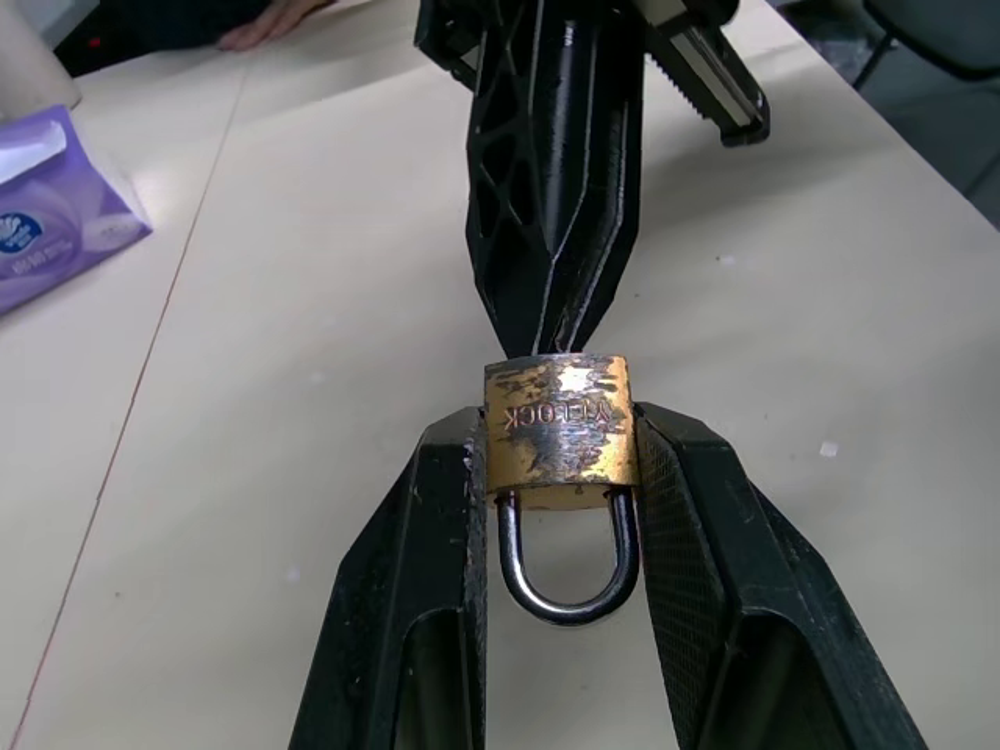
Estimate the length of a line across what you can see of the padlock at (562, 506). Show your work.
Physical size ≈ 4.0 cm
Endpoints: (562, 353), (562, 624)
Size in pixels = 624 - 353 = 271 px
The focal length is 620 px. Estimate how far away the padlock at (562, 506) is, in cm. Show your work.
Distance = focal length * physical size / size in pixels = 620 * 4.0 / 271 = 9.2 cm
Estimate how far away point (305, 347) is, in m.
0.286
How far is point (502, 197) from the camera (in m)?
0.108
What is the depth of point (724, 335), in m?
0.228
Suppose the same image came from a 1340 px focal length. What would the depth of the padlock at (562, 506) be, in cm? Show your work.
Distance = focal length * physical size / size in pixels = 1340 * 4.0 / 271 = 19.8 cm
